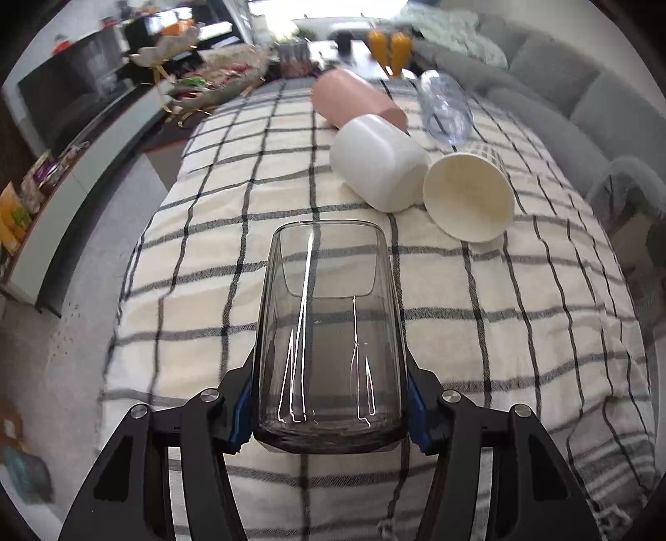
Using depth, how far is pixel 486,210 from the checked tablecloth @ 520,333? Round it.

They're about 0.10 m apart.

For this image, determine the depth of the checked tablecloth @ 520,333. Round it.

Roughly 0.15 m from the viewpoint.

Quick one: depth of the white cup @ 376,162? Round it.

0.17 m, roughly.

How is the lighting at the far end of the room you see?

Very bright, nearly washed out

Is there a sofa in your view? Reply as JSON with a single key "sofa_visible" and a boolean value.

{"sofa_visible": true}

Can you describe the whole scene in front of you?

My black gripper is holding a clear, see-through cup over a table covered with a cream cloth with dark grid lines. Several other cups lie on their sides further along the table, and more items are gathered at its far end. A grey sofa is on the right, and a long low cabinet with a dark screen on it is on the left.

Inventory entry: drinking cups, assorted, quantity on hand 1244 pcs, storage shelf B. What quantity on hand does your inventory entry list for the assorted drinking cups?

1244 pcs

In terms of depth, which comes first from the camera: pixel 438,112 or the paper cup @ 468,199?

The paper cup @ 468,199 is nearer.

